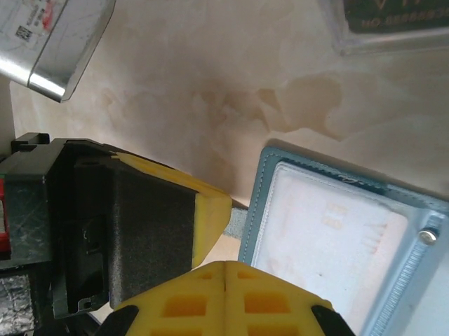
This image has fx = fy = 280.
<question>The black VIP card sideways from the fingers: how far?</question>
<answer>Right: 2.3 inches.</answer>
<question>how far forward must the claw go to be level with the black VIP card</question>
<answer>1.9 inches.</answer>
